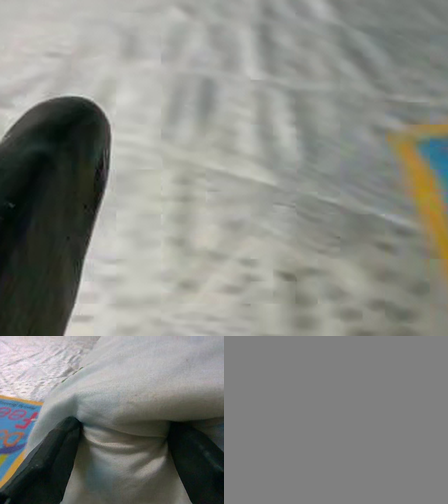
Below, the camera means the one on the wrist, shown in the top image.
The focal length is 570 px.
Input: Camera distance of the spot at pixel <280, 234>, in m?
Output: 0.300m
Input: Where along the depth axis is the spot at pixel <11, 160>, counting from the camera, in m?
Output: 0.077m
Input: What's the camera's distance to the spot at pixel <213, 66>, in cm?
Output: 50.2cm
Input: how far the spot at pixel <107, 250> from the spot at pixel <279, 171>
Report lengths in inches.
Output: 4.3in
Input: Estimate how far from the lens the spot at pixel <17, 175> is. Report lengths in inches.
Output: 2.9in
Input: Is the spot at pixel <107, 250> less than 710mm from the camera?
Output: yes
